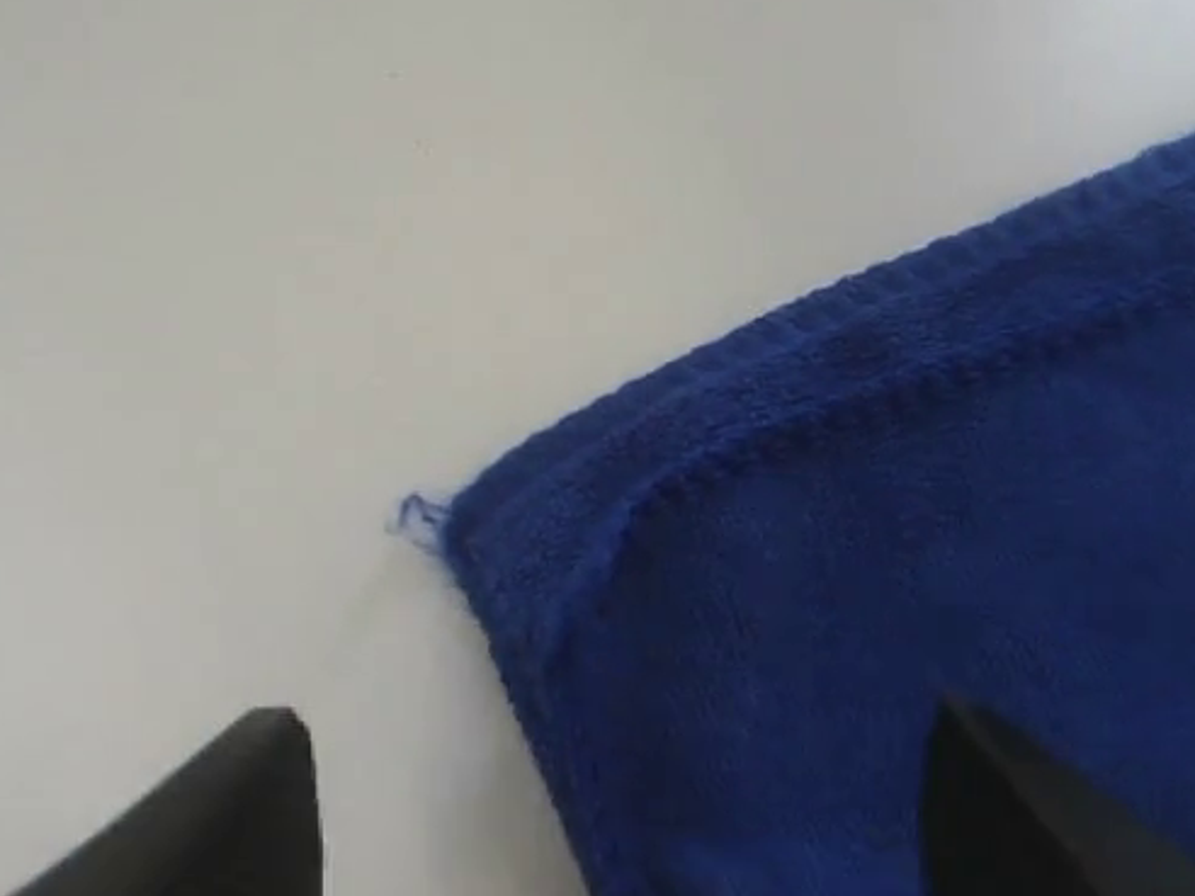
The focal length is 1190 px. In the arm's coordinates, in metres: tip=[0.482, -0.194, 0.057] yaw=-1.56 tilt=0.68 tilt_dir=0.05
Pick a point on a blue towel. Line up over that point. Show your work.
Blue towel: pixel (1048, 467)
Going straight down, the gripper lands at: (623, 805)
Error right in the image ≈ 0.055 m
Error up in the image ≈ 0.042 m
Image right, in the arm's axes = (cos(yaw), sin(yaw)) = (cos(-1.56), sin(-1.56)) = (0.011, -1.000)
Image up, in the arm's axes = (-sin(yaw), cos(yaw)) = (1.000, 0.011)
Move = error right · image right + error up · image up = 0.055 · (0.011, -1.000) + 0.042 · (1.000, 0.011) = (0.043, -0.055) m
Target = tip + move = (0.482, -0.194) + (0.043, -0.055) = (0.525, -0.249) m
Distance to move = √(0.043² + (-0.055)²) = 0.070 m
Lined up to begin with (within 0.02 m)? 0.070 ≥ 0.02, so no
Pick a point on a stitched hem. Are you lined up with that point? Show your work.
Stitched hem: pixel (1009, 295)
Going straight down, the gripper lands at: (623, 805)
Error right in the image ≈ 0.053 m
Error up in the image ≈ 0.066 m
Image right, in the arm's axes = (cos(yaw), sin(yaw)) = (cos(-1.56), sin(-1.56)) = (0.011, -1.000)
Image up, in the arm's axes = (-sin(yaw), cos(yaw)) = (1.000, 0.011)
Move = error right · image right + error up · image up = 0.053 · (0.011, -1.000) + 0.066 · (1.000, 0.011) = (0.067, -0.052) m
Target = tip + move = (0.482, -0.194) + (0.067, -0.052) = (0.549, -0.246) m
Distance to move = √(0.067² + (-0.052)²) = 0.085 m
Lined up (within 0.02 m)? 0.085 ≥ 0.02, so no
